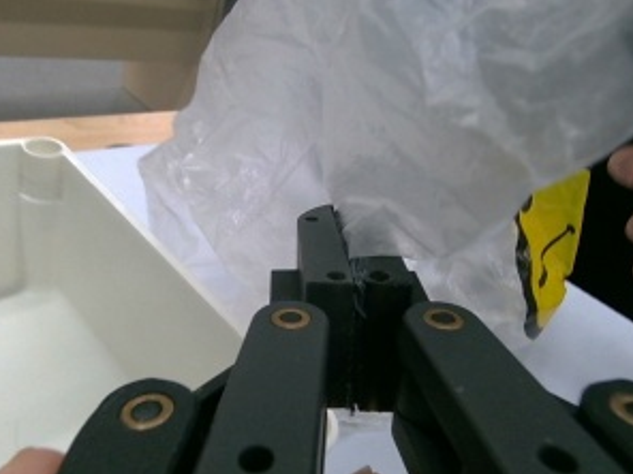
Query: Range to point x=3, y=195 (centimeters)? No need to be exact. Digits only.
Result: 21
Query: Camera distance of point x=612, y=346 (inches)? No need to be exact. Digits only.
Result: 15
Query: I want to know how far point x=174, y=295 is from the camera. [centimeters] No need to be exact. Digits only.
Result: 18
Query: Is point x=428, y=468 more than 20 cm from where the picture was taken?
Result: No.
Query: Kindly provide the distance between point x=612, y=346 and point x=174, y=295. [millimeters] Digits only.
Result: 354
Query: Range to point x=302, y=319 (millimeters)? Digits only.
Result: 73
